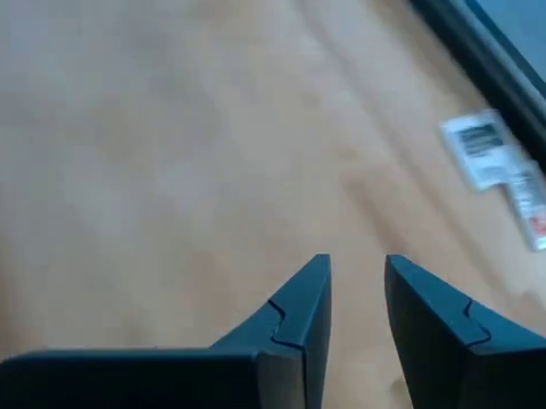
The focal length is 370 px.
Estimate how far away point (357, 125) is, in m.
0.254
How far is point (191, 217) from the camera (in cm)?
20.5
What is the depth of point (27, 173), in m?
0.196
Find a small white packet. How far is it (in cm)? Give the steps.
Position in the image: (476, 134)
Edge pixels: (465, 116), (504, 181)
Size in the image = √((504 - 465)² + (181 - 116)²) = 76 px
Physical size ≈ 5.7 cm
Depth = focal length · physical size / size in the image = 370 · 5.7 / 76 = 27.8 cm
